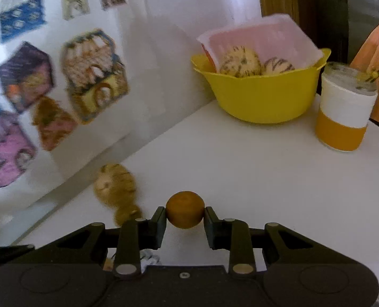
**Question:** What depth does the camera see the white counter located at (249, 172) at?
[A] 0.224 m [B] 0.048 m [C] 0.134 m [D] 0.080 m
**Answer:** A

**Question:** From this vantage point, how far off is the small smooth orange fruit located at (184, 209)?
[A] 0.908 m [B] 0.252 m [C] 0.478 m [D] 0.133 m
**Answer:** D

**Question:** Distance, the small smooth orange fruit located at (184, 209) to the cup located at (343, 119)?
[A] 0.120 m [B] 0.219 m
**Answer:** B

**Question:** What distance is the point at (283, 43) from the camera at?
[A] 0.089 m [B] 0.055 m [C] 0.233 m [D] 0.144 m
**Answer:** C

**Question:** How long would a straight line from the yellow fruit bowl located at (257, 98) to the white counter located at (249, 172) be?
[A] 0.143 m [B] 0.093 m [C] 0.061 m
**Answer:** B

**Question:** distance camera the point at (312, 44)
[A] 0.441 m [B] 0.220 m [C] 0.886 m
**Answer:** B

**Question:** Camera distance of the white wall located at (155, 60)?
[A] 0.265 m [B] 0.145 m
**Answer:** A

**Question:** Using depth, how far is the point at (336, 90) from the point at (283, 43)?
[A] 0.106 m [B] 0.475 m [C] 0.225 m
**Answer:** A

